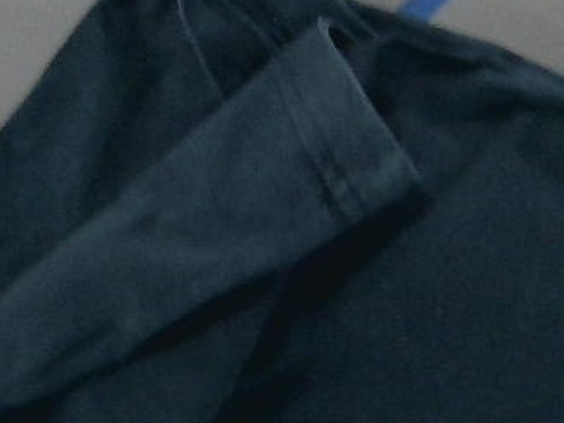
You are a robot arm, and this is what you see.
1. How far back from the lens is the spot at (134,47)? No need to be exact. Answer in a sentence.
Along the camera's viewing axis, the spot at (134,47) is 27 centimeters out.
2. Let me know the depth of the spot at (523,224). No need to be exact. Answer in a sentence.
The photo places the spot at (523,224) at a depth of 26 centimeters.
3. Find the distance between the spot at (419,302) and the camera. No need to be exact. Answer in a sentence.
From the lens, the spot at (419,302) is about 26 centimeters away.
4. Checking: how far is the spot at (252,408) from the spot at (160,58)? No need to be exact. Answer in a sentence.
A straight line from the spot at (252,408) to the spot at (160,58) would be 12 centimeters long.
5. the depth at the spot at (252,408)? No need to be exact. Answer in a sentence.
The spot at (252,408) is at a depth of 27 centimeters.
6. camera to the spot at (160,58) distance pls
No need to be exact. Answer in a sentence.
The depth of the spot at (160,58) is 27 centimeters.
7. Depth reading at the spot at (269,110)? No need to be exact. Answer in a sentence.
The camera is separated from the spot at (269,110) by 26 centimeters.
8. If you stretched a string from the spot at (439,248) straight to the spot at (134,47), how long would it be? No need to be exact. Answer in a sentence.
Between the spot at (439,248) and the spot at (134,47), the distance is 12 centimeters.
